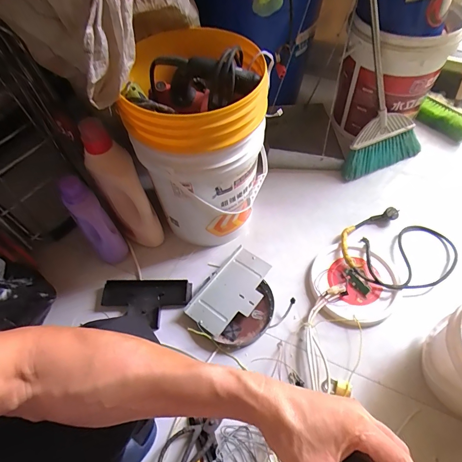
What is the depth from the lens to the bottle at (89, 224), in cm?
87.7
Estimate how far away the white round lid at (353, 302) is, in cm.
88.2
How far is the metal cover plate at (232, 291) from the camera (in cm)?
87.9
